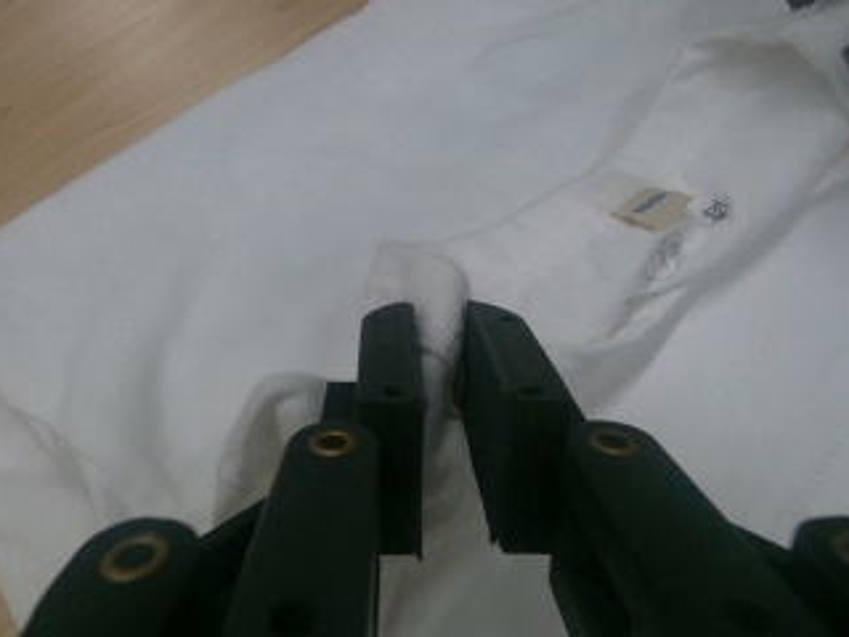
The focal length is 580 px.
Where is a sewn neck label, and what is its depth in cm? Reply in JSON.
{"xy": [653, 208], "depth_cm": 13.1}
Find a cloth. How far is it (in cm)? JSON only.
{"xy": [88, 349], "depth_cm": 14.1}
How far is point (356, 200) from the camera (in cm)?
17.6
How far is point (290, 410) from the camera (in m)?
0.11
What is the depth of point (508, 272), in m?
0.13
